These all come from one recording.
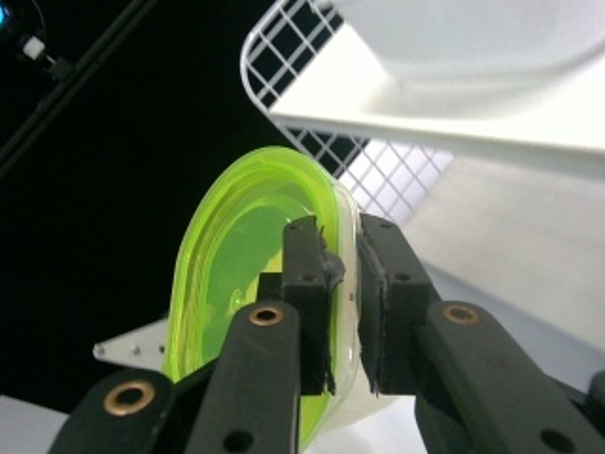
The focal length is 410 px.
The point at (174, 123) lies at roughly 109 centimetres from the camera.
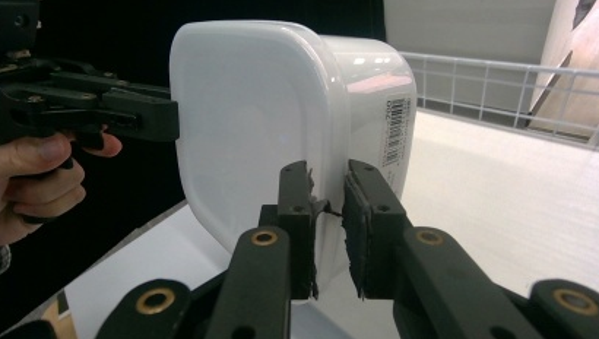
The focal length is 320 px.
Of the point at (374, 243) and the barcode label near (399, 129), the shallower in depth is the point at (374, 243).
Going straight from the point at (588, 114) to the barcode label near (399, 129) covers 188 centimetres.
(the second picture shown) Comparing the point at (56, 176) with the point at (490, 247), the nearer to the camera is the point at (490, 247).
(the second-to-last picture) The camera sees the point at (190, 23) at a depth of 103 centimetres.
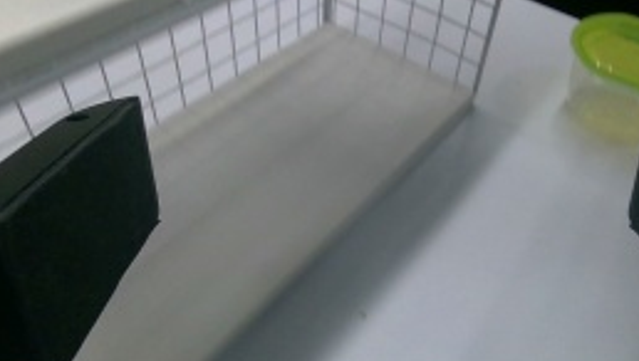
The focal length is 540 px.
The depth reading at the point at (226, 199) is 34 centimetres.
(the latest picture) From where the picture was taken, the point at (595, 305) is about 31 centimetres away.
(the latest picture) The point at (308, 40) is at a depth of 46 centimetres.
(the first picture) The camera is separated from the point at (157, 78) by 103 centimetres.
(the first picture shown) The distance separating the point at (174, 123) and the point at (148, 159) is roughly 12 centimetres.
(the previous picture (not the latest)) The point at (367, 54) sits 14 centimetres from the camera.
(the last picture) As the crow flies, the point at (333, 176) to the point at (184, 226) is 10 centimetres.
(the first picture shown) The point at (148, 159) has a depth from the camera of 109 centimetres.
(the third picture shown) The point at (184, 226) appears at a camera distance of 32 centimetres.
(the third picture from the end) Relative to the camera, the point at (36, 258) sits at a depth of 103 centimetres.
